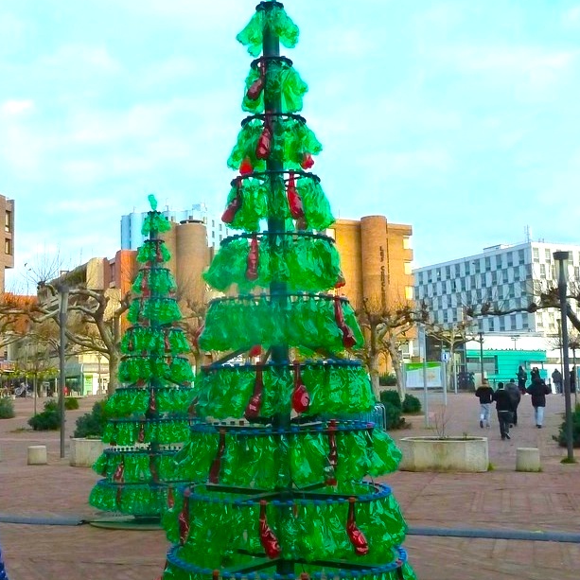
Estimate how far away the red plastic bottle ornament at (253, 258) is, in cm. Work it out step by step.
Opposite edges: (254, 235), (251, 281)
True span: about 29.6 cm
Apparent span = sqrt((254 - 251)^2 + (281 - 235)^2) = 46 px
Focal length: about 860 px
Depth = focal length * true span / apparent span = 860 * 29.6 / 46 = 553.4 cm
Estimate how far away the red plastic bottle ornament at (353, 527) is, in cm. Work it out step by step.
Opposite edges: (349, 498), (366, 554)
True span: about 34.8 cm
Apparent span = sqrt((366 - 349)^2 + (554 - 498)^2) = 59 px
Depth = focal length * true span / apparent span = 860 * 34.8 / 59 = 507.3 cm
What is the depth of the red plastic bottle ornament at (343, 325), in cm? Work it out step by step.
Opposite edges: (335, 297), (352, 348)
True span: about 34.1 cm
Apparent span = sqrt((352 - 335)^2 + (348 - 297)^2) = 54 px
Depth = focal length * true span / apparent span = 860 * 34.1 / 54 = 543.1 cm
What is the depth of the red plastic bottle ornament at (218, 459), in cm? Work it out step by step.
Opposite edges: (223, 428), (212, 483)
True span: about 34.7 cm
Apparent span = sqrt((223 - 212)^2 + (483 - 428)^2) = 56 px
Depth = focal length * true span / apparent span = 860 * 34.7 / 56 = 532.9 cm
